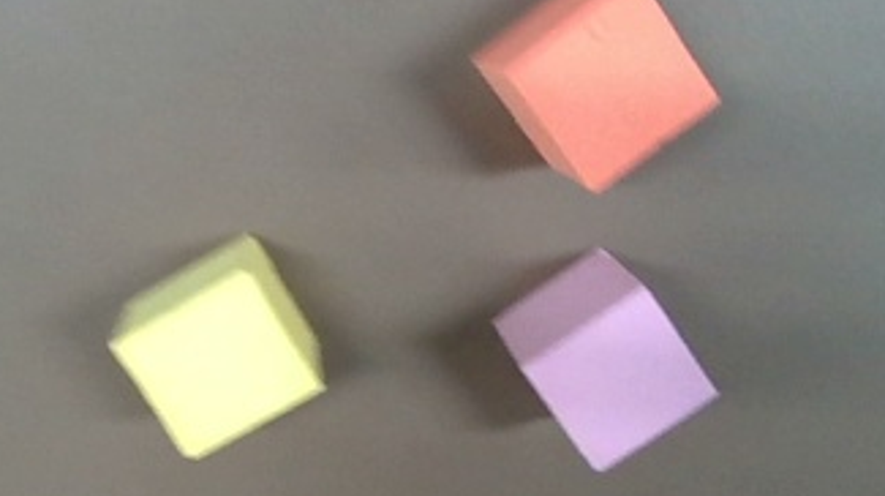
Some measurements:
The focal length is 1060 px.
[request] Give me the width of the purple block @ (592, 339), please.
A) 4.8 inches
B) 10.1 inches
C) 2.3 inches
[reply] C
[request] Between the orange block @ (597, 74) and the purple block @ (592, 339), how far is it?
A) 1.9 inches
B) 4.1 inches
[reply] B
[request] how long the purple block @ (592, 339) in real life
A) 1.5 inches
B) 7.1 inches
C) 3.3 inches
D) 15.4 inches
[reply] C
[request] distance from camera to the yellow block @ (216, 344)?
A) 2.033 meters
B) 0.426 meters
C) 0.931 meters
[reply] B
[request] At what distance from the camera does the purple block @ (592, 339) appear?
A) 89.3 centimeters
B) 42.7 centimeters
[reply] B
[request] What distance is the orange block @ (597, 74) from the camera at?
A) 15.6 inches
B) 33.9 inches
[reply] A
